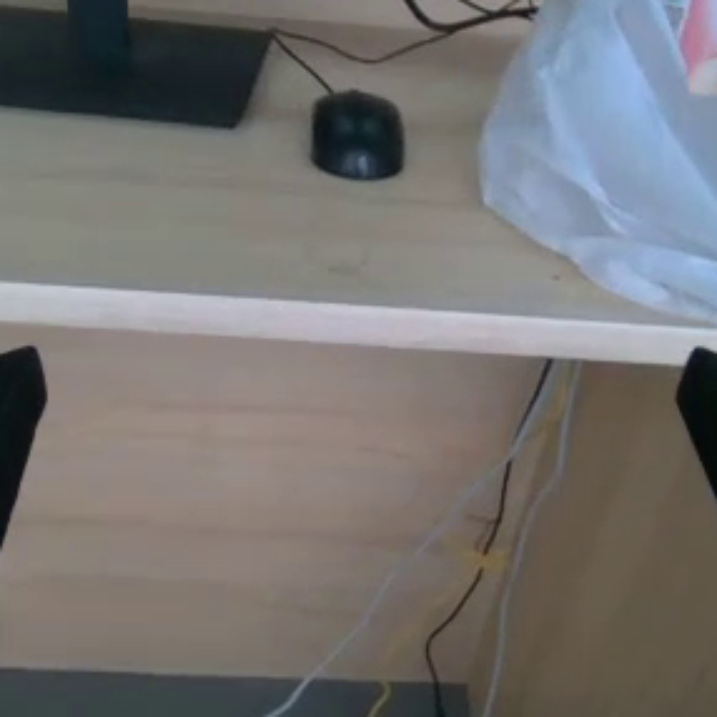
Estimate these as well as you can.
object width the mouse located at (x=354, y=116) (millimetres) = 48
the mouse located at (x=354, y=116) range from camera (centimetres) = 44.1
